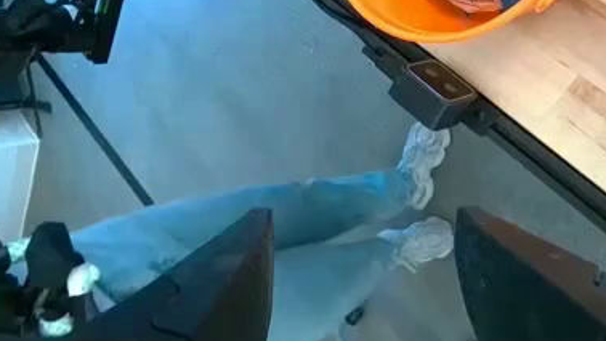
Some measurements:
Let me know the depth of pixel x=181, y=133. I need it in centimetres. Depth: 209.4 centimetres.
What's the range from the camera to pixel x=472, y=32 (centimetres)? It's about 25.6 centimetres away.
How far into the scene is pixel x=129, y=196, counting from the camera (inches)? The depth is 97.3 inches.
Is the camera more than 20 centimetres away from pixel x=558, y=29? Yes.
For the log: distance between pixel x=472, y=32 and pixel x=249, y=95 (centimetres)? Roughly 157.1 centimetres in a straight line.
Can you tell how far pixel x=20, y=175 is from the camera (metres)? Somewhere near 3.095 metres.
